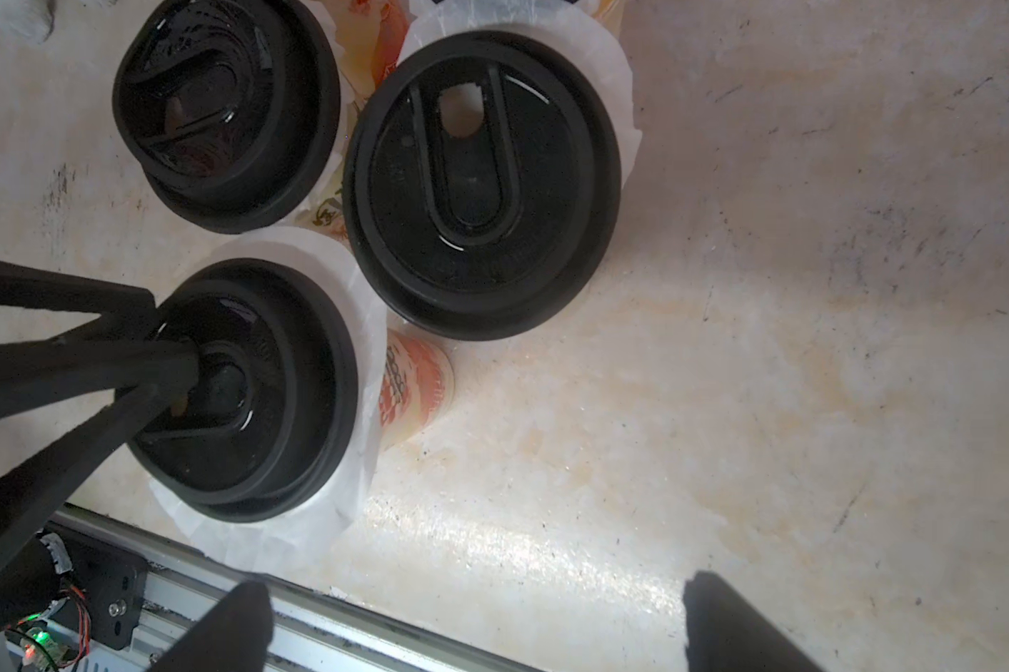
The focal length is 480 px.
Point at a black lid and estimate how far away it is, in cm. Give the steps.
Location: (227, 78)
Opposite edges: (138, 160), (329, 44)
Apparent size = sqrt((329 - 138)^2 + (160 - 44)^2) = 223 px
Physical size: about 8.2 cm
Depth = focal length * physical size / apparent size = 480 * 8.2 / 223 = 17.7 cm
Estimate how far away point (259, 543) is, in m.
0.175
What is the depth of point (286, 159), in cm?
17.8
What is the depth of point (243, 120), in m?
0.175
